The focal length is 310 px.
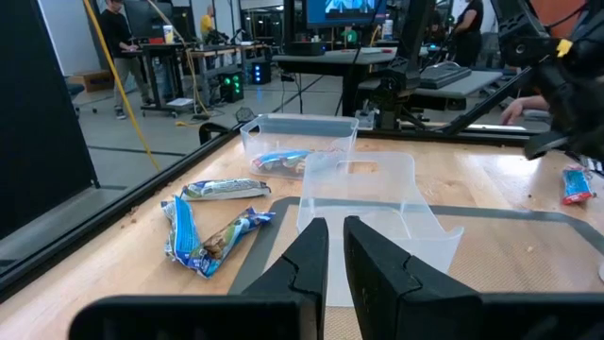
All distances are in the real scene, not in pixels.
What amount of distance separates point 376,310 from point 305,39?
1.33 meters

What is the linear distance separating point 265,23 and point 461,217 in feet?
17.59

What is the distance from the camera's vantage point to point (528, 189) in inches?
19.33

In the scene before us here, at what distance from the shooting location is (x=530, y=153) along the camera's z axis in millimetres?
453

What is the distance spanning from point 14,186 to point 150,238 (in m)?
2.14

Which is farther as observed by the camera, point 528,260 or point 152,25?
point 152,25

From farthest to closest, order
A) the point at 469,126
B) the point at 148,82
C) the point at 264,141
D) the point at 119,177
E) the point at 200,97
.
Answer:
the point at 200,97
the point at 148,82
the point at 119,177
the point at 469,126
the point at 264,141

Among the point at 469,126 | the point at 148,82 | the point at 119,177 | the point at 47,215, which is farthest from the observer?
the point at 148,82

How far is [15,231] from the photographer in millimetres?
1863

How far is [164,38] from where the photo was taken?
11.884 feet

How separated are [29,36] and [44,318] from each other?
7.800 ft

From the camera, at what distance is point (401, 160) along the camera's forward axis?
0.40m

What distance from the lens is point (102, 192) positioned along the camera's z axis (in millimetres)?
2335

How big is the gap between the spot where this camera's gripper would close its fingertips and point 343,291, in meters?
0.20

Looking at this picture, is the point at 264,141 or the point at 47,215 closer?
the point at 264,141

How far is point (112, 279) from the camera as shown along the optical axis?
0.32m

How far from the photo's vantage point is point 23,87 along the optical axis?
1.85m

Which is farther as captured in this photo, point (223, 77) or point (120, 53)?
point (223, 77)

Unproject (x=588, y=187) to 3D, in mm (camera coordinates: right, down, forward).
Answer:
(428, 22, 456)

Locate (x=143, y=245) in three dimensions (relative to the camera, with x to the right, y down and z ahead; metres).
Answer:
(-0.197, 0.088, 0.371)

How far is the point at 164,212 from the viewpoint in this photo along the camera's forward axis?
41.0 centimetres

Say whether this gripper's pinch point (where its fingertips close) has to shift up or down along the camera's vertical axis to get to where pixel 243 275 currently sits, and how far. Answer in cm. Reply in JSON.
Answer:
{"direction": "down", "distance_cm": 8.9}

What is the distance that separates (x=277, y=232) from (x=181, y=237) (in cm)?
11.5

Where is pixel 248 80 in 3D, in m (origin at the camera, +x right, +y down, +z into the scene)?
(-0.989, -1.631, 5.390)

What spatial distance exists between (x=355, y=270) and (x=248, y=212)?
0.33 m

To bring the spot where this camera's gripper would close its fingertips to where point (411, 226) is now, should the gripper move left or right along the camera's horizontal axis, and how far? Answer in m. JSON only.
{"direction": "right", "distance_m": 0.126}

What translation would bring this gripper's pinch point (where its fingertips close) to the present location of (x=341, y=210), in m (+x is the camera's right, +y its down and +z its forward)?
(0.042, 0.034, 0.330)
